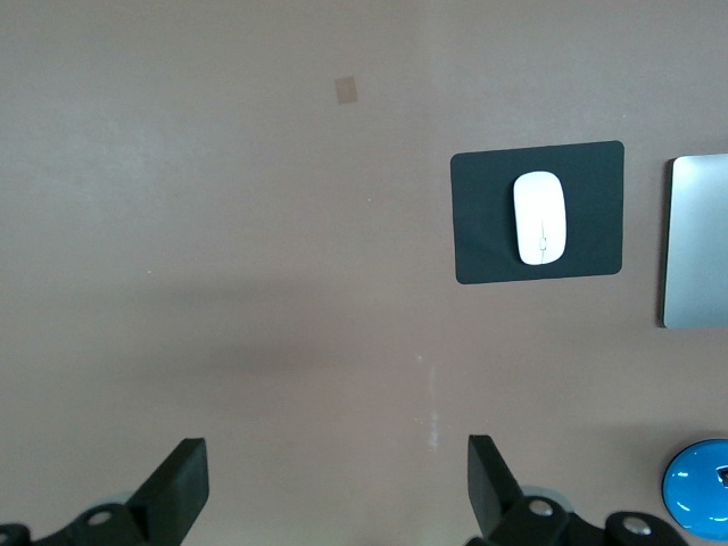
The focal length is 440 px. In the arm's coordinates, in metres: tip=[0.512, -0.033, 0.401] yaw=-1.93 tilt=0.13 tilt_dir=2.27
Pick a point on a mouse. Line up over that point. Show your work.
Mouse: at (539, 205)
Where the gripper would land: (379, 262)
Gap right in the picture: about 0.190 m
Gap up in the picture: about 0.070 m
Picture right, in the arm's axes = (cos(yaw), sin(yaw)) = (cos(-1.93), sin(-1.93)) = (-0.352, -0.936)
Picture up, in the arm's axes = (-sin(yaw), cos(yaw)) = (0.936, -0.352)
Move = gap right * picture right + gap up * picture up = 0.190 * (-0.352, -0.936) + 0.070 * (0.936, -0.352) = (-0.001, -0.202) m
Target = tip + move = (0.512, -0.033) + (-0.001, -0.202) = (0.511, -0.235) m
Distance to move = sqrt((-0.001)^2 + (-0.202)^2) = 0.202 m
Lined up to begin with (within 0.02 m)? 0.202 >= 0.02, so no
